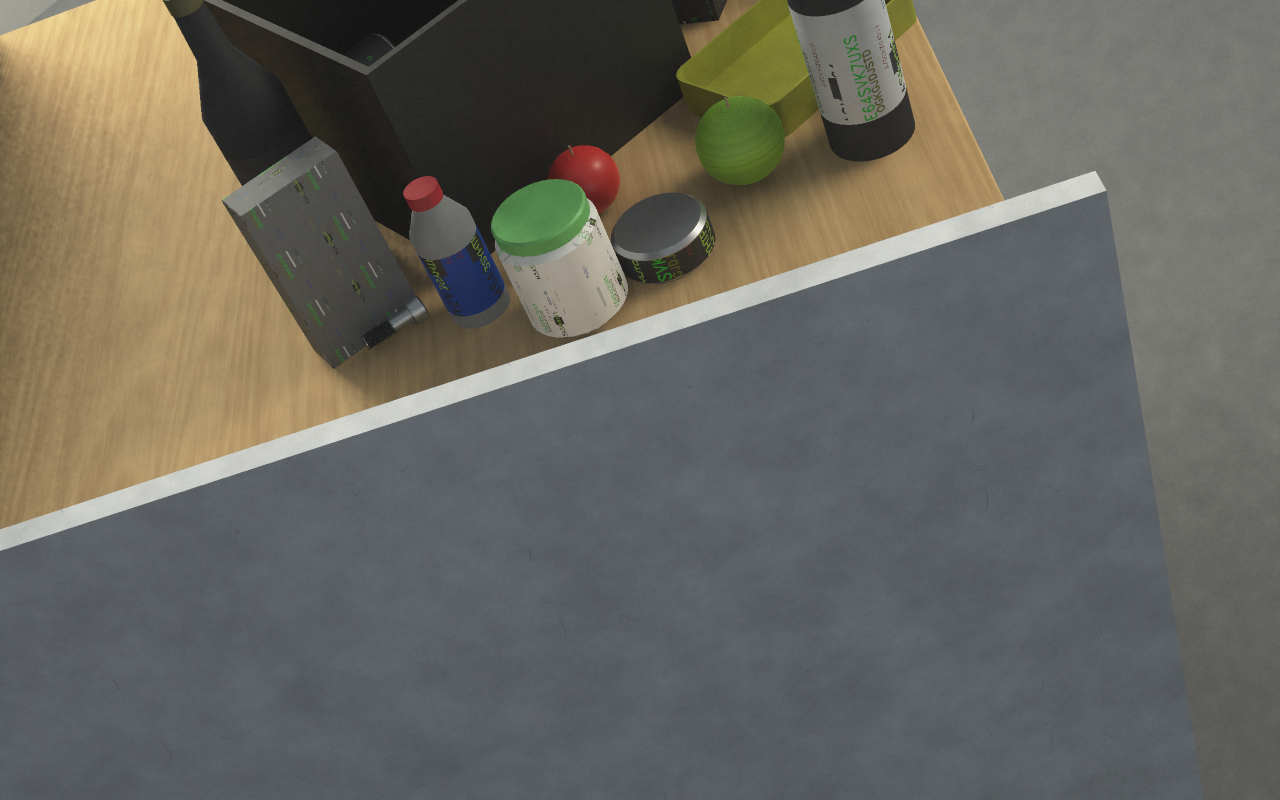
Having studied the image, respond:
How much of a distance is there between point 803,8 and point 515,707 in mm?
596

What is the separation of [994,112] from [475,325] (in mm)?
1529

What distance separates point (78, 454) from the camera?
4.950 feet

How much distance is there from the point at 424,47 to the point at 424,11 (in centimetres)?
47.4

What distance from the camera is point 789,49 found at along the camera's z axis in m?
1.598

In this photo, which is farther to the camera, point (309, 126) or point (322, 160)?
point (309, 126)

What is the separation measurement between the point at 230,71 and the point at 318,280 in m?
0.195

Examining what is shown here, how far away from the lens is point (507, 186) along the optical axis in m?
1.507

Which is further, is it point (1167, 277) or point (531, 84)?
point (1167, 277)

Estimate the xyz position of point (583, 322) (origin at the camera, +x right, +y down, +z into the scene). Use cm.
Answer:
(-4.7, -6.4, 138.8)

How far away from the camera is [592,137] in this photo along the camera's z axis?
155.0cm

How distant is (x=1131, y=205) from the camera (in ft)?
8.163

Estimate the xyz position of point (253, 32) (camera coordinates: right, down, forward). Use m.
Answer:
(-0.348, -0.331, 1.516)

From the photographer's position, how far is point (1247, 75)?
261.0 cm

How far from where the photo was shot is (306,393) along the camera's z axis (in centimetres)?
146.7

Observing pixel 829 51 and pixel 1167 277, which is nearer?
pixel 829 51

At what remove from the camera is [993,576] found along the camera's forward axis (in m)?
1.175
